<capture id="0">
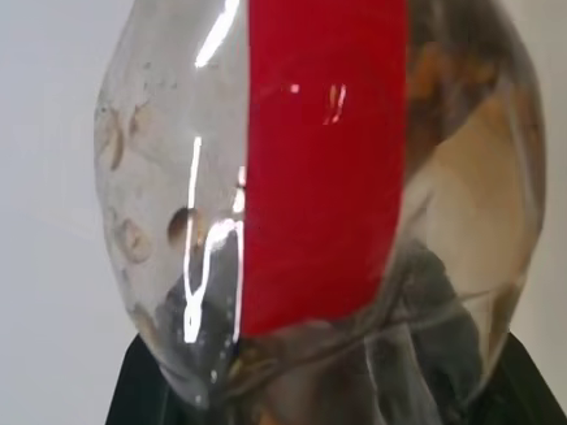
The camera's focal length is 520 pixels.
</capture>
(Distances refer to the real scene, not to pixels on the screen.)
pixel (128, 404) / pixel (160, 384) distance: 0.5 cm
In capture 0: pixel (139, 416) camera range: 6.5 cm
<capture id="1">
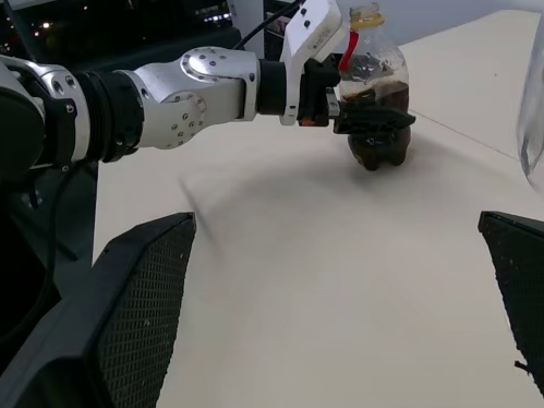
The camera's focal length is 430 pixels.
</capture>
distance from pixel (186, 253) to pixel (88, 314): 3.8 cm
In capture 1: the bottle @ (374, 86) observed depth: 38.0 cm
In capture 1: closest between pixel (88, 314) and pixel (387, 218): Pixel (88, 314)
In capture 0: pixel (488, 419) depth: 7.2 cm
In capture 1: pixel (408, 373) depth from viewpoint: 24.6 cm
